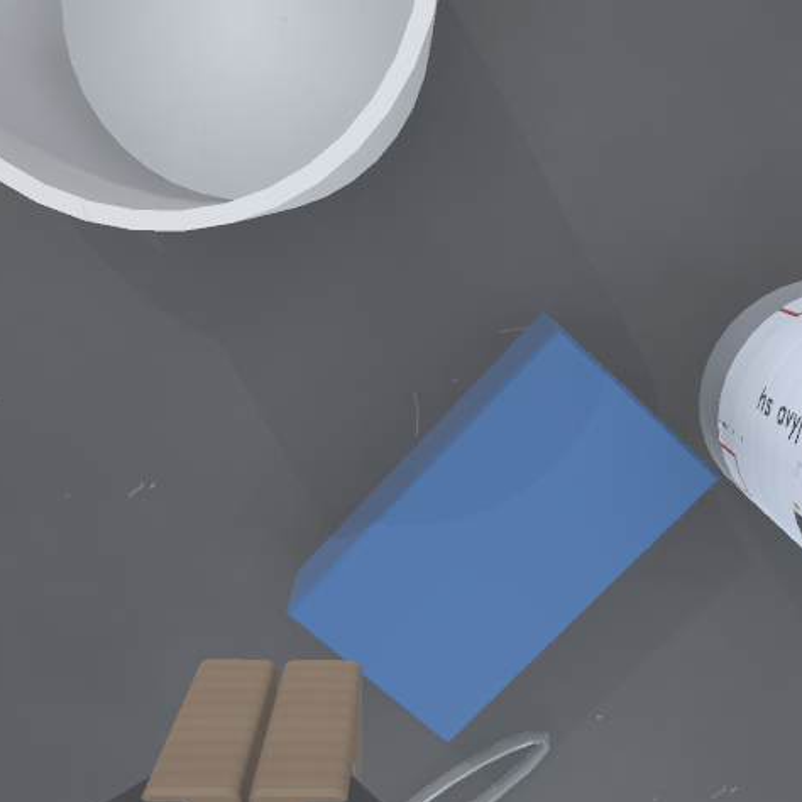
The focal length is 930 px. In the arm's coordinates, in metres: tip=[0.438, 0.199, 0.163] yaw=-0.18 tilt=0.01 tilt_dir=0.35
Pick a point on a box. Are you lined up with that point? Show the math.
Box: at (498, 530)
Spot straight below the gripper: (349, 440)
Gap right in the image ≈ 0.035 m
Gap up in the image ≈ -0.013 m
Image right, in the arm's axes = (cos(yaw), sin(yaw)) = (cos(-0.18), sin(-0.18)) = (0.984, -0.179)
Image up, in the arm's axes = (-sin(yaw), cos(yaw)) = (0.179, 0.984)
Move = gap right * image right + gap up * image up = 0.035 * (0.984, -0.179) + (-0.013) * (0.179, 0.984) = (0.032, -0.019) m
Target = tip + move = (0.438, 0.199) + (0.032, -0.019) = (0.470, 0.180) m
Length of the move = sqrt(0.032^2 + (-0.019)^2) = 0.037 m
Lined up (within 0.02 m)? 0.037 >= 0.02, so no
